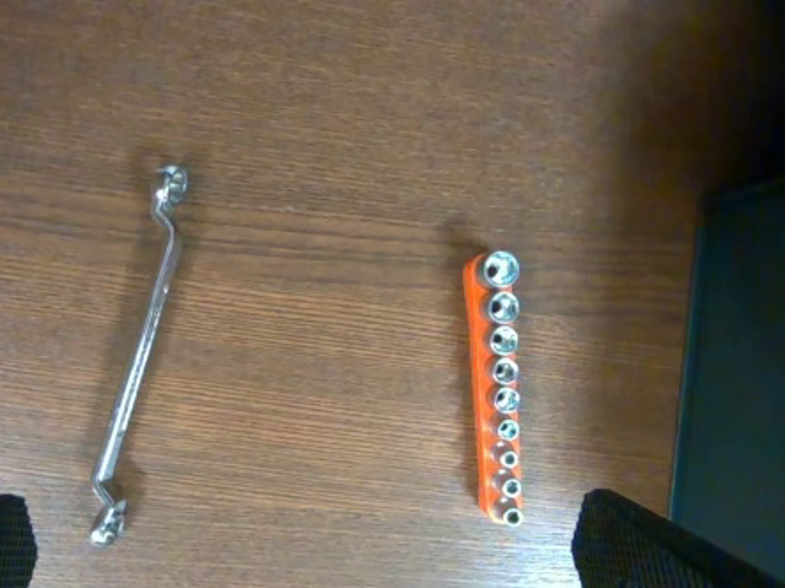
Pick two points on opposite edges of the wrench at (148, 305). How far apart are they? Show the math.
Physical span ≈ 16.3 cm
Edges: (99, 543), (177, 167)
Span in pixels = √((177 − 99)² + (543 − 167)²) = 384 px
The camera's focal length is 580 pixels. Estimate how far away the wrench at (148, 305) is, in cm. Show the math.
Depth = focal length × physical span / span in pixels = 580 × 16.3 / 384 = 24.6 cm
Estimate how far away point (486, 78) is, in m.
0.265
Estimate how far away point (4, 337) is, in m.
0.249
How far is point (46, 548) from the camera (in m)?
0.252
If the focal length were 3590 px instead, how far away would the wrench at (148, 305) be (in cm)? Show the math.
Depth = focal length × physical span / span in pixels = 3590 × 16.3 / 384 = 152.4 cm
